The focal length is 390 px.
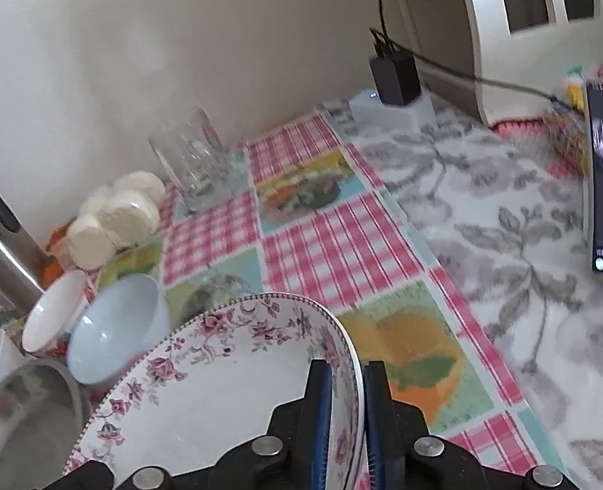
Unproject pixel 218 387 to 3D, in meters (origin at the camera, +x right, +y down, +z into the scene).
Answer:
(-0.044, 0.073, 0.188)

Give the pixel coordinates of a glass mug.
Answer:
(193, 157)

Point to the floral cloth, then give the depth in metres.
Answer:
(554,279), 0.230 metres

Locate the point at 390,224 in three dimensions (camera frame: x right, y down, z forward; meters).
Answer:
(0.079, -0.018, 0.337)

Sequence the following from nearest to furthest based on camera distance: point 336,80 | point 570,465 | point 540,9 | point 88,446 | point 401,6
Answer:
point 570,465
point 88,446
point 540,9
point 401,6
point 336,80

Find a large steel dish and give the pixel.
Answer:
[21,436]

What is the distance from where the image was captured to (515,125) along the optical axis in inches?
15.14

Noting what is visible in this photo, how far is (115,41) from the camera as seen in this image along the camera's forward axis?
1.724 feet

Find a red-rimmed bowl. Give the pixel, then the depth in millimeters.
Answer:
[55,314], 392 millimeters

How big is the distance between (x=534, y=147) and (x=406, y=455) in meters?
0.40

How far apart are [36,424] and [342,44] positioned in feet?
2.25

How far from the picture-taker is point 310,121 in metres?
0.57

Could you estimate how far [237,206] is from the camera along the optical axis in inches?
18.35

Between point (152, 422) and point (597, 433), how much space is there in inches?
9.77

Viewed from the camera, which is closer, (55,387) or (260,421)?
(260,421)

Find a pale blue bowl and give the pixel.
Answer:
(115,330)

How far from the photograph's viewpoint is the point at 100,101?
57.6 centimetres

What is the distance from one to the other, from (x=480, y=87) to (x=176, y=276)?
40.0 centimetres

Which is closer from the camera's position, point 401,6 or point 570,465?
point 570,465

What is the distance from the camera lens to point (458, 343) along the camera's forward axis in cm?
23.0

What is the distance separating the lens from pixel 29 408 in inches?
11.77

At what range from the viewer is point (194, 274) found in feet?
1.30
